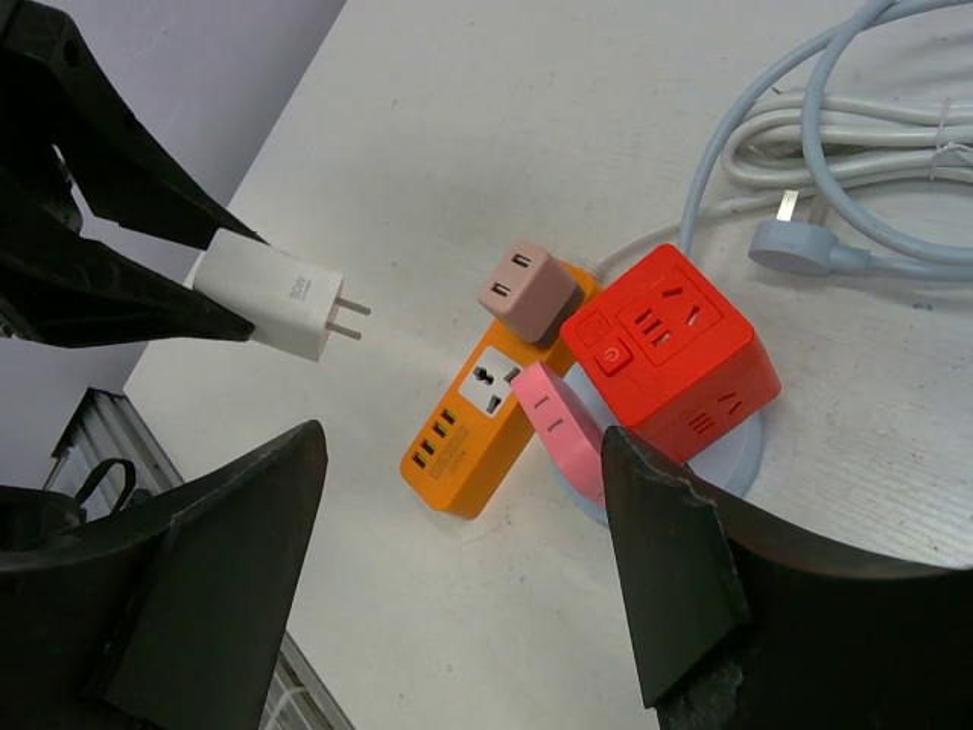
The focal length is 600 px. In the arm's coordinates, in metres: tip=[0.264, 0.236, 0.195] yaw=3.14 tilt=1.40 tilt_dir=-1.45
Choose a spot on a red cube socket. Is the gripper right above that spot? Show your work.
Red cube socket: pixel (674, 358)
Spot straight below the gripper: (687, 552)
Error right in the picture ≈ 0.031 m (measured parallel to the ground, though from here the point appears left of the landing spot)
Error up in the picture ≈ 0.053 m
Picture right, in the arm's axes = (cos(yaw), sin(yaw)) = (cos(3.14), sin(3.14)) = (-1.000, 0.002)
Picture up, in the arm's axes = (-sin(yaw), cos(yaw)) = (-0.002, -1.000)
Move = error right × picture right + error up × picture up = 0.031 × (-1.000, 0.002) + 0.053 × (-0.002, -1.000) = (-0.031, -0.053) m
Target = tip + move = (0.264, 0.236) + (-0.031, -0.053) = (0.233, 0.183) m
Distance to move = √((-0.031)² + (-0.053)²) = 0.061 m
Lined up (within 0.02 m)? 0.061 ≥ 0.02, so no
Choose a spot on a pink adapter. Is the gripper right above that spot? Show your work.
Pink adapter: pixel (569, 432)
Spot straight below the gripper: (687, 552)
Error right in the picture ≈ -0.015 m
Error up in the picture ≈ 0.035 m
Picture right, in the arm's axes = (cos(yaw), sin(yaw)) = (cos(3.14), sin(3.14)) = (-1.000, 0.002)
Picture up, in the arm's axes = (-sin(yaw), cos(yaw)) = (-0.002, -1.000)
Move = error right × picture right + error up × picture up = -0.015 × (-1.000, 0.002) + 0.035 × (-0.002, -1.000) = (0.015, -0.035) m
Target = tip + move = (0.264, 0.236) + (0.015, -0.035) = (0.279, 0.201) m
Distance to move = √(0.015² + (-0.035)²) = 0.038 m
Lined up (within 0.02 m)? 0.038 ≥ 0.02, so no
